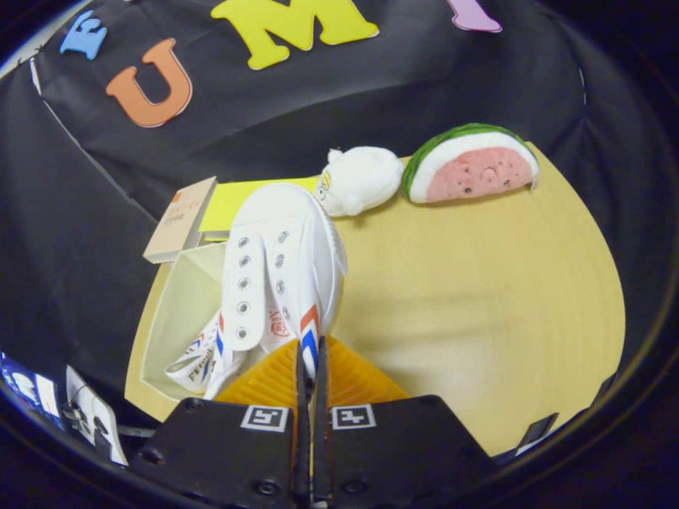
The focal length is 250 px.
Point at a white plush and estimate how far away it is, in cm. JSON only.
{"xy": [358, 182], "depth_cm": 45.2}
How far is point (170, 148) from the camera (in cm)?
67.6
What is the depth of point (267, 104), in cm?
58.3
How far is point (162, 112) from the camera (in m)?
0.565
